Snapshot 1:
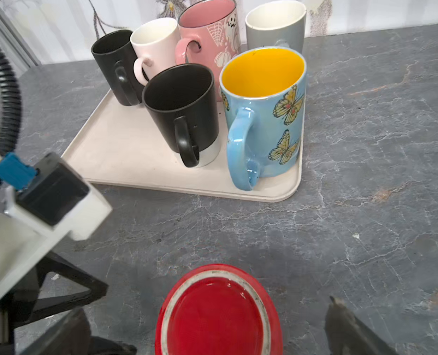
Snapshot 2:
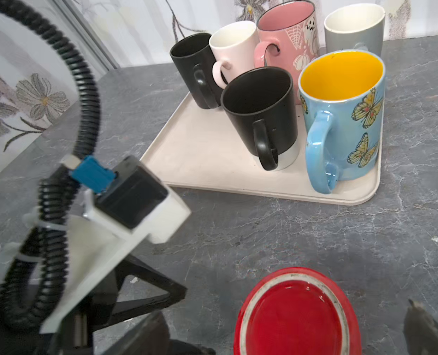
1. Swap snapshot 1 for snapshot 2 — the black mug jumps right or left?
right
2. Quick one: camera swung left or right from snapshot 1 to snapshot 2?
left
